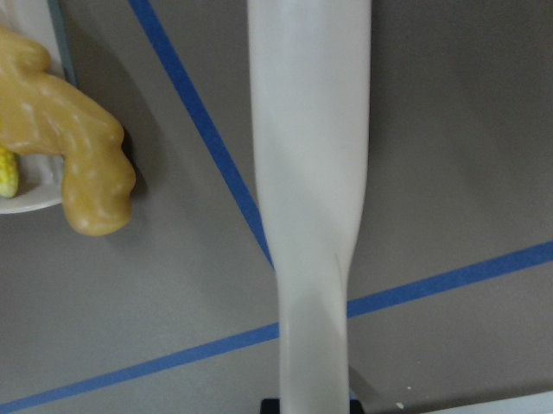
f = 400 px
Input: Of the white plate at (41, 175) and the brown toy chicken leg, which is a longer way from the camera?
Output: The white plate.
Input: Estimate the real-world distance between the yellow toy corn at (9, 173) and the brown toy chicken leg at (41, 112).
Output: 4.7 cm.
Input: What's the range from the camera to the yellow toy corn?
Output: 22.1 cm.
